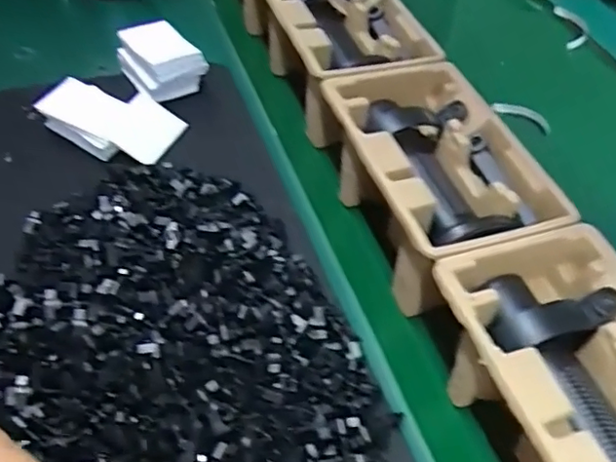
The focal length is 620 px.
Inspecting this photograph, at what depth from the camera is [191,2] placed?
833 mm

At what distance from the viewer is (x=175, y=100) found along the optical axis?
2.279ft

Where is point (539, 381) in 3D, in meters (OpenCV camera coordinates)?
(0.151, 0.098, 0.401)

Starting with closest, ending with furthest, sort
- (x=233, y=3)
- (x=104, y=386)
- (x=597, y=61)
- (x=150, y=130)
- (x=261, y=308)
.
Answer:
(x=104, y=386) → (x=261, y=308) → (x=150, y=130) → (x=233, y=3) → (x=597, y=61)

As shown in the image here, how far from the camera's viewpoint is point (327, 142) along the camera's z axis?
69.4 cm

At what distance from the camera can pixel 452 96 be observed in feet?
2.015

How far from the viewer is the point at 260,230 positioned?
1.855 ft

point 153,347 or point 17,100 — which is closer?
point 153,347

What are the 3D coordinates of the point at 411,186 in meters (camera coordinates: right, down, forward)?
(0.084, -0.036, 0.499)

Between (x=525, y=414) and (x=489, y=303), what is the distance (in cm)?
8.5

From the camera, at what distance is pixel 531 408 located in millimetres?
389

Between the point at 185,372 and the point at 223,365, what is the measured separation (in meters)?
0.027

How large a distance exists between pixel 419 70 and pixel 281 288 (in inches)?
10.82

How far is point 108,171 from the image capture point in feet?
1.951

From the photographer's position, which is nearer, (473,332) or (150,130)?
(473,332)

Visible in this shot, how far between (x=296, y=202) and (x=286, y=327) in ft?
0.562

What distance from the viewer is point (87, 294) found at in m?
0.480

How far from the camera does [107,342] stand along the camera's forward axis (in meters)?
0.459

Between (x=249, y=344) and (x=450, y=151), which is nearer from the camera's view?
(x=249, y=344)

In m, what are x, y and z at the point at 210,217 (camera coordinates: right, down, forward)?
(-0.084, -0.011, 0.527)

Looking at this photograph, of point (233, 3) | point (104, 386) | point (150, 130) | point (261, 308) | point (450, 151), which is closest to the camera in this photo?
point (104, 386)

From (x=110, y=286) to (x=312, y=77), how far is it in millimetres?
280

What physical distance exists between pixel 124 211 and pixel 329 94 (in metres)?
0.223
